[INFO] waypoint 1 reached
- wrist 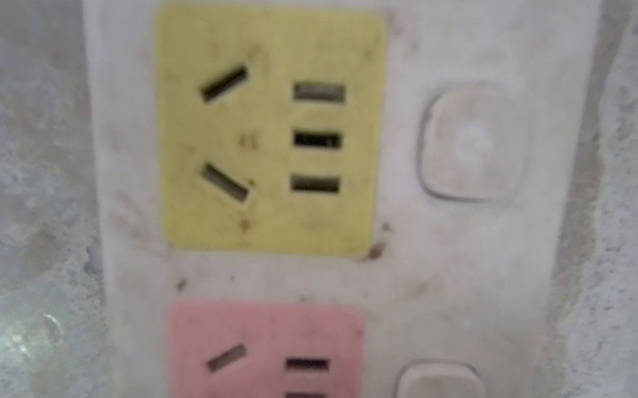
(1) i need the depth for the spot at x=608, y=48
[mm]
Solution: Approximately 89 millimeters.
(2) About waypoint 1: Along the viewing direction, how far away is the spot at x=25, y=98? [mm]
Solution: Approximately 86 millimeters.
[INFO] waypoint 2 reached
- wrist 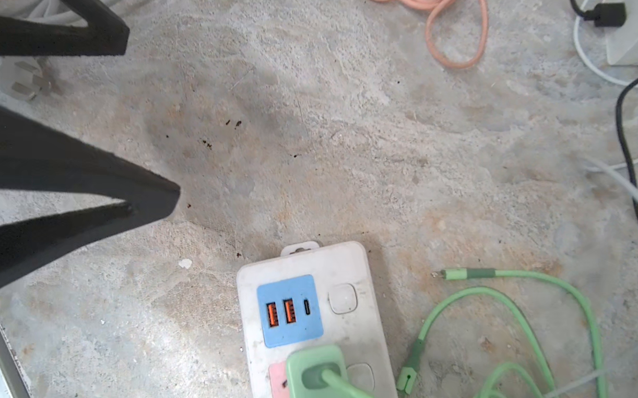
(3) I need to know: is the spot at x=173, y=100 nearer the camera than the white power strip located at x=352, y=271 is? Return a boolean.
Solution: False
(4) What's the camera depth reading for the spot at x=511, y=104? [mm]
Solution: Approximately 264 millimeters.
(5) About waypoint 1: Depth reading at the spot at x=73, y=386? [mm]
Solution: Approximately 89 millimeters.
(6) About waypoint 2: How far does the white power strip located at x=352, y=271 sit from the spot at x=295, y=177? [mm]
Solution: Approximately 85 millimeters.
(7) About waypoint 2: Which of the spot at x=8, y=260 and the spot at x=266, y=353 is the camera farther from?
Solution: The spot at x=266, y=353.
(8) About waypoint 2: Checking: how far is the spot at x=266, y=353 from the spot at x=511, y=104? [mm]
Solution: Approximately 231 millimeters.
